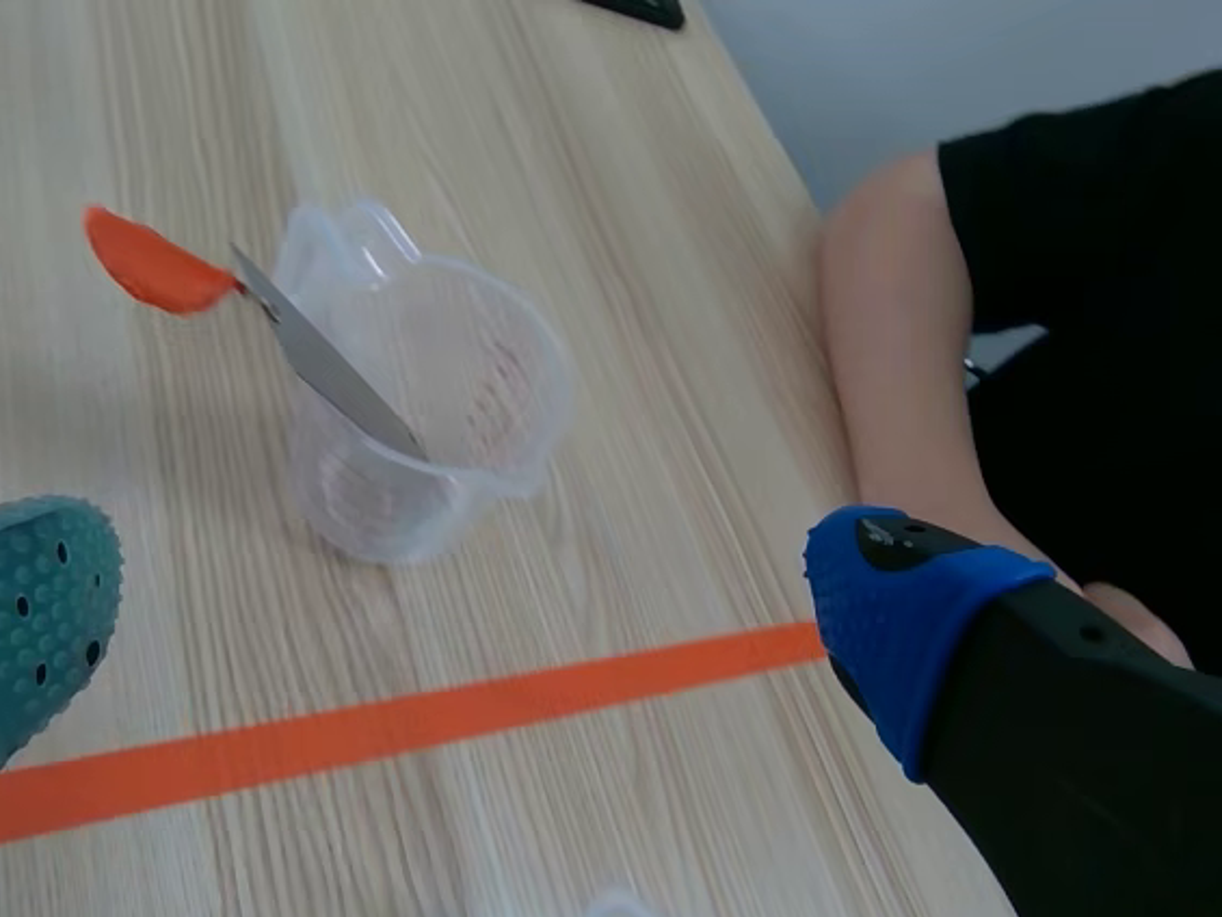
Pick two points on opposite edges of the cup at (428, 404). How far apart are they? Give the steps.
Real size ≈ 11.1 cm
Opposite edges: (416, 247), (440, 551)
Size in pixels = √((440 − 416)² + (551 − 247)²) = 305 px
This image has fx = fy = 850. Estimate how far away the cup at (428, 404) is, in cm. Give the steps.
Distance = focal length × real size / size in pixels = 850 × 11.1 / 305 = 30.9 cm
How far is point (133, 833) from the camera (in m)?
0.25
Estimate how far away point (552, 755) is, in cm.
32.0
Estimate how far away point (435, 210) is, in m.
0.44
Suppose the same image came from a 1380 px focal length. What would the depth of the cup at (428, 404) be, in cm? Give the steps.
Distance = focal length × real size / size in pixels = 1380 × 11.1 / 305 = 50.2 cm
